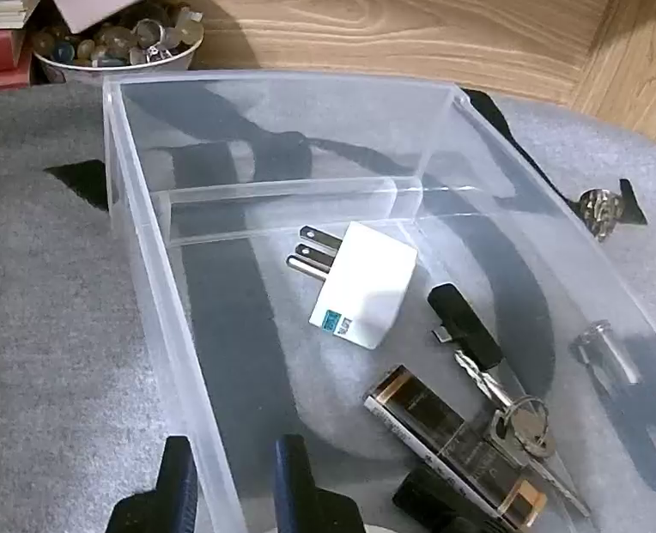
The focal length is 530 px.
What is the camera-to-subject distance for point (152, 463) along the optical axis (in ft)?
0.513

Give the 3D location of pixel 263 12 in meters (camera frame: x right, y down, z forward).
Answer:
(-0.042, -0.194, 0.369)

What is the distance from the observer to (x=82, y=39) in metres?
0.262

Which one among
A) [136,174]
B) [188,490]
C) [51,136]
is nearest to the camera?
[188,490]

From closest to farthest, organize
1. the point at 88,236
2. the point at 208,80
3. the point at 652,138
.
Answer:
the point at 208,80 < the point at 88,236 < the point at 652,138

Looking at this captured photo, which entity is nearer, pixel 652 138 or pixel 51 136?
pixel 51 136

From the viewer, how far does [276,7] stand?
0.370 m

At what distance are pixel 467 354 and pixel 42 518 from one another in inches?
6.85

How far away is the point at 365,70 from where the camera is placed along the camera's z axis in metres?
0.436

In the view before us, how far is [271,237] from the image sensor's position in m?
0.242

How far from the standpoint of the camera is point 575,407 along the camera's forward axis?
0.195 meters

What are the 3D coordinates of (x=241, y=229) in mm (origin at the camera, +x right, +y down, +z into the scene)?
(-39, -17, 239)

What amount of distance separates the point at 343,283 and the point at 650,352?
0.376ft

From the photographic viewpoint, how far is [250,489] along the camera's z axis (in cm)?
15.7

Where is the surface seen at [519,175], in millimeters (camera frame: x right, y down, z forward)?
(82, -39, 211)

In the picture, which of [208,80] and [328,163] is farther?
[328,163]

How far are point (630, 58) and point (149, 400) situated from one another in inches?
20.63

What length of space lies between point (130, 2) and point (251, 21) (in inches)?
5.04

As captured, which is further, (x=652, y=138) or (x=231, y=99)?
(x=652, y=138)

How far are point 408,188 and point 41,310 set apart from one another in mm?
184

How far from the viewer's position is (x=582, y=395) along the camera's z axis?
7.53 inches

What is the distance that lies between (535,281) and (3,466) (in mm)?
213

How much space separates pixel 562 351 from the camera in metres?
0.200
